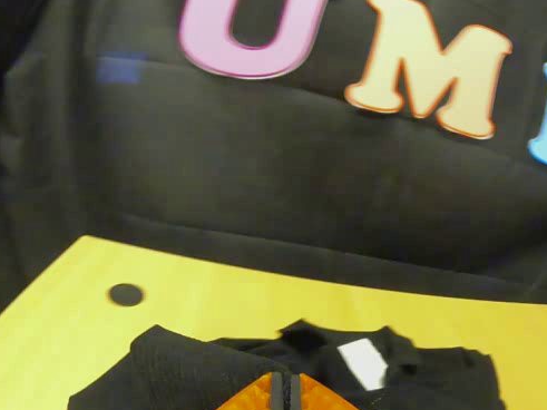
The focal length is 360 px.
[request] Could you estimate how far the spot at pixel (123, 340) is from the camera?
[reply] 326 mm
[request] What distance separates the yellow table at (25, 400) from the camera?
[reply] 208 mm
[request] Could you tell me how far apart the spot at pixel (123, 340) and the yellow table at (25, 400) really are?
[reply] 138 mm
[request] Distance of the spot at pixel (106, 211) from the lens?
[reply] 669 mm
